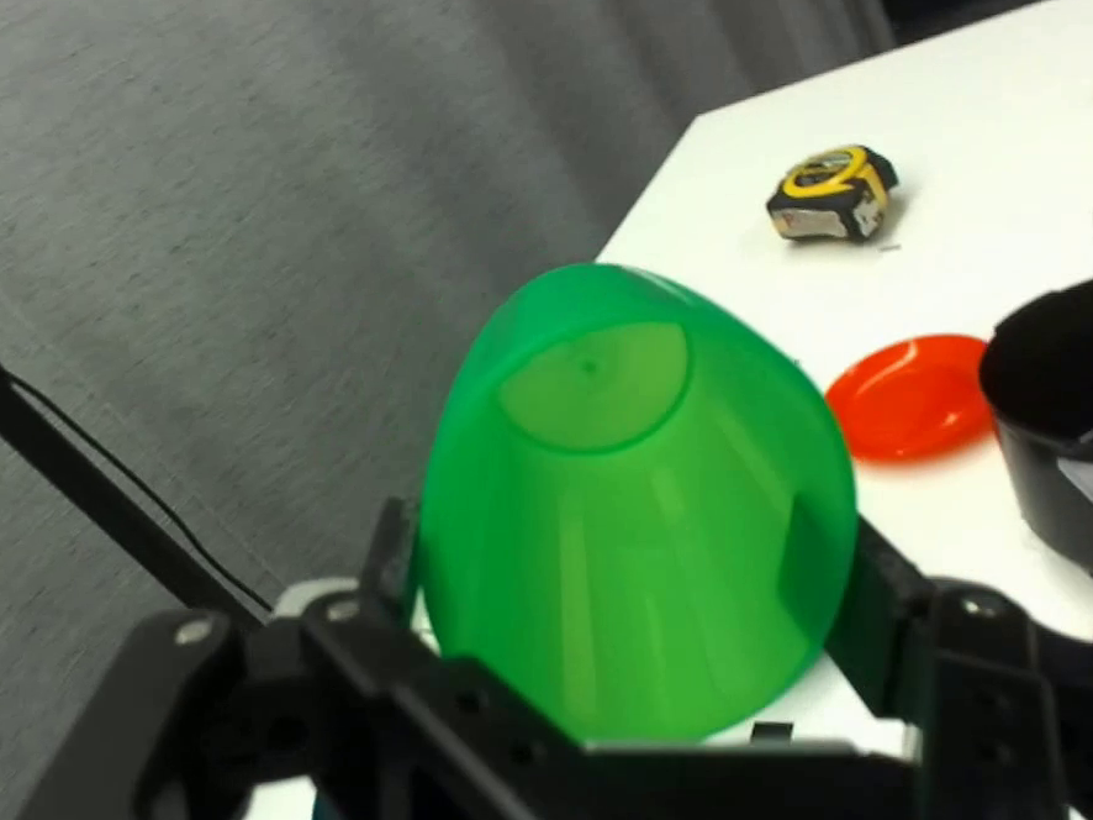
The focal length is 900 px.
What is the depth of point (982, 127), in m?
0.657
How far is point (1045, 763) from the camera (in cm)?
8.4
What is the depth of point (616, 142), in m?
1.494
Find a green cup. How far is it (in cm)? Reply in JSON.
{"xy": [640, 515], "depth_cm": 18.7}
